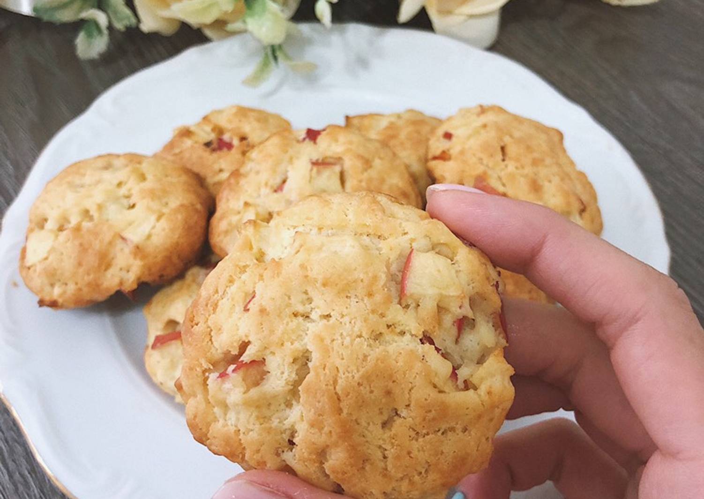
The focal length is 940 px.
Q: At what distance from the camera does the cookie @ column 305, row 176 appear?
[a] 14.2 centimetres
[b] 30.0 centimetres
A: b
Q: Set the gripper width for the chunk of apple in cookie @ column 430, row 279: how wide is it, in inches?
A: 0.5 inches.
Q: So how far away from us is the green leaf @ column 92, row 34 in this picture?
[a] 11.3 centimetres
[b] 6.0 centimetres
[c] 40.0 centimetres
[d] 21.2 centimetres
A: c
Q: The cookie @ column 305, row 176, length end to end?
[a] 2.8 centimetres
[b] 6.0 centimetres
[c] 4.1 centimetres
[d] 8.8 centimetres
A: b
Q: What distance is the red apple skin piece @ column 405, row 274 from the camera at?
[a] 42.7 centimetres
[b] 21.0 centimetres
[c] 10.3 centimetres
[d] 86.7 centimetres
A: b
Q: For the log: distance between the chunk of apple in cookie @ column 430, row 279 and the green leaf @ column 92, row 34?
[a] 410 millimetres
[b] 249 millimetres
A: b
